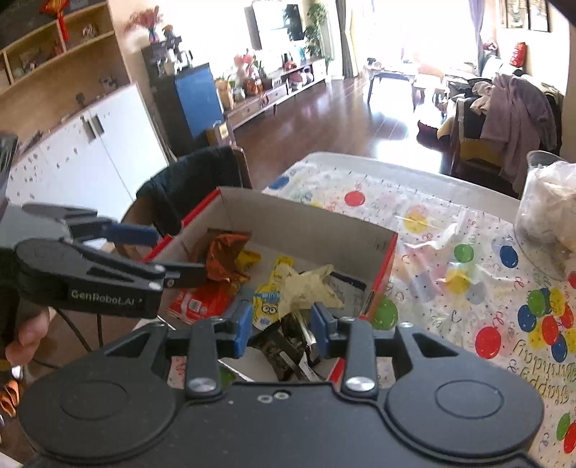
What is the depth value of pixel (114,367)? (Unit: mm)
The camera is 56 millimetres from pixel (114,367).
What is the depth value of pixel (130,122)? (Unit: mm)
The camera is 1516 millimetres from pixel (130,122).
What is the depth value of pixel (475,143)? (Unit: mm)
The camera is 1385 millimetres from pixel (475,143).
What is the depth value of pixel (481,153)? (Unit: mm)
The camera is 1401 millimetres from pixel (481,153).
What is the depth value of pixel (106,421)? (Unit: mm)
The camera is 37 millimetres from pixel (106,421).
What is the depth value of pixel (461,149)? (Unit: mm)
The camera is 1524 millimetres from pixel (461,149).
